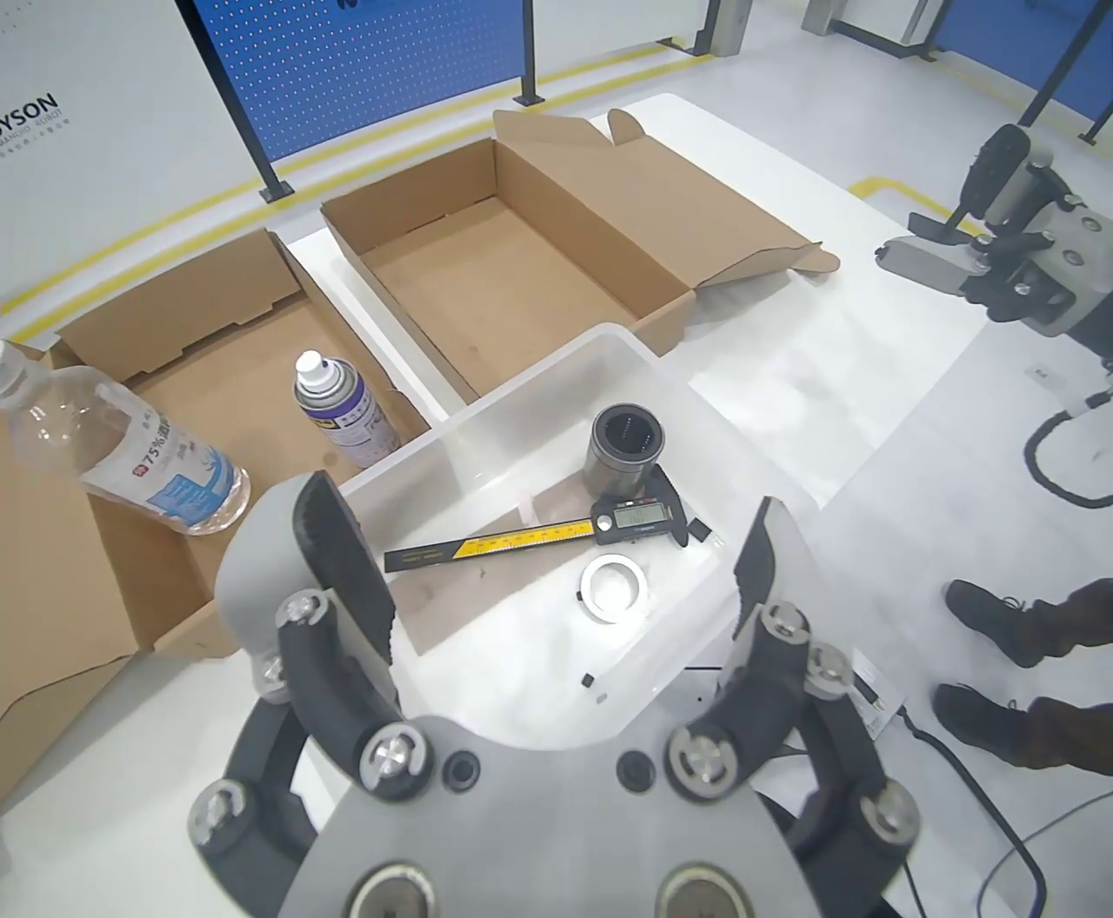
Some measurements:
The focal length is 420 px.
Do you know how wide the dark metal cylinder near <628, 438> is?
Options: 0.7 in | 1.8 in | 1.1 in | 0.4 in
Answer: 1.8 in
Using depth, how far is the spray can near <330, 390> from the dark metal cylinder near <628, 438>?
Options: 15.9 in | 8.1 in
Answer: 8.1 in
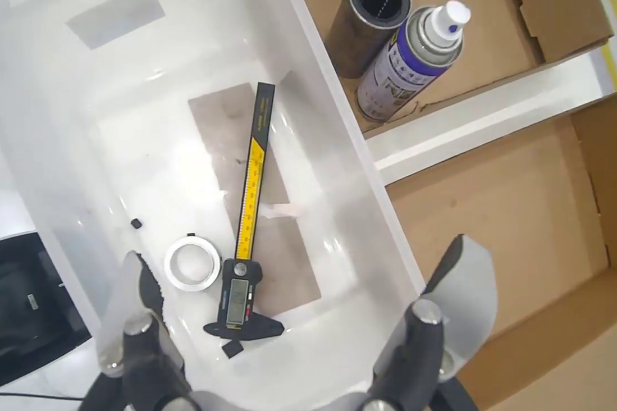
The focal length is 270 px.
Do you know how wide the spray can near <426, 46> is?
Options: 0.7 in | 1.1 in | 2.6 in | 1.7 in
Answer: 1.7 in
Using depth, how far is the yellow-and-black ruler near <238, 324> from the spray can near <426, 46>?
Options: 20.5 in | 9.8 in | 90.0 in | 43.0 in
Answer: 9.8 in
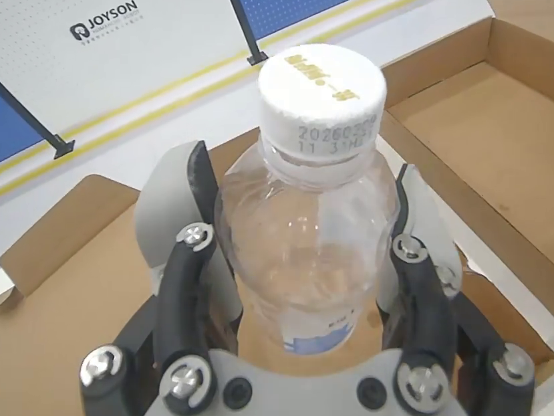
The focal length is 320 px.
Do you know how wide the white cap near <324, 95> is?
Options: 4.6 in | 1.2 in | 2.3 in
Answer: 1.2 in
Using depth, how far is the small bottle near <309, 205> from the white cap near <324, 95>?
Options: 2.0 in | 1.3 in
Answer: 1.3 in
